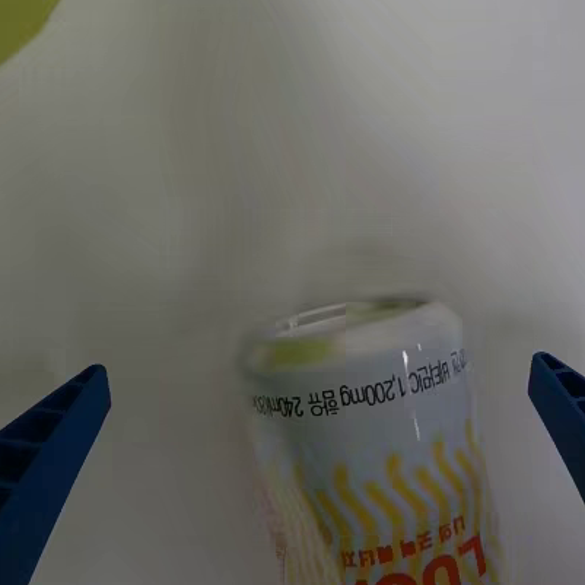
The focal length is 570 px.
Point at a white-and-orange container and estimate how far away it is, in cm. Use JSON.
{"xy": [374, 470], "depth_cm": 10.5}
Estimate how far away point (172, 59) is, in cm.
16.4
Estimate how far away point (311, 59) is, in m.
0.164
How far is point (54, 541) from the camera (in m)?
0.156
